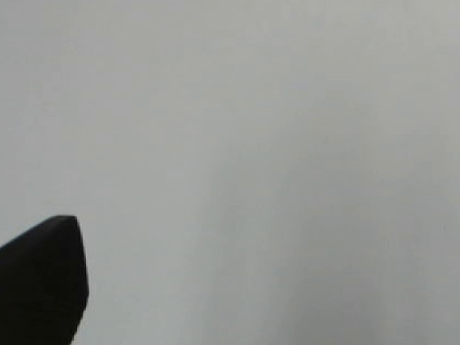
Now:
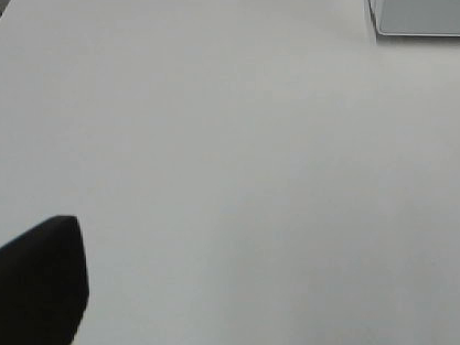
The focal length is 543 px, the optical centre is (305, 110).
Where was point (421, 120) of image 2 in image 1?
[446, 72]
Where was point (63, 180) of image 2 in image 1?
[63, 104]
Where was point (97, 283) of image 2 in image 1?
[97, 218]
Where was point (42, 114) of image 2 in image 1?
[41, 29]
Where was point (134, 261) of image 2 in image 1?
[136, 198]
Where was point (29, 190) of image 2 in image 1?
[26, 112]
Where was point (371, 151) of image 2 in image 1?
[390, 101]
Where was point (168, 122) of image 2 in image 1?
[176, 51]
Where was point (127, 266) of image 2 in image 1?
[129, 202]
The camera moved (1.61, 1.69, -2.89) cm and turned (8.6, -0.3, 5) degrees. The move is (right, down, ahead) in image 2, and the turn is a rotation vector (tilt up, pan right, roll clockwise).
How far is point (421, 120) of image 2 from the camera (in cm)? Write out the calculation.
In image 1: (446, 72)
Lens distortion: small
Corrected for the turn = (446, 72) rotated by (-8.6, 0.3, -5) degrees = (449, 141)
Shift in x = 449 - 421 = 28 px
Pixels from centre = 449 - 305 = 144 px
Depth = (focal length * move right - pixels from centre * move ahead) / shift = (543 * 1.61 - 144 * (-2.89)) / 28 = (874.23 - (-416.16)) / 28 = 1290.39 / 28 = 46.1 cm
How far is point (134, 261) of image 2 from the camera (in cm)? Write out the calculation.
In image 1: (136, 198)
Lens distortion: small
Corrected for the turn = (136, 198) rotated by (-8.6, 0.3, -5) degrees = (145, 299)
Shift in y = 299 - 261 = 38 px
Pixels from centre = 299 - 110 = 189 px
Depth = (focal length * move down - pixels from centre * move ahead) / shift = (543 * 1.69 - 189 * (-2.89)) / 38 = (917.67 - (-546.21)) / 38 = 1463.88 / 38 = 38.5 cm
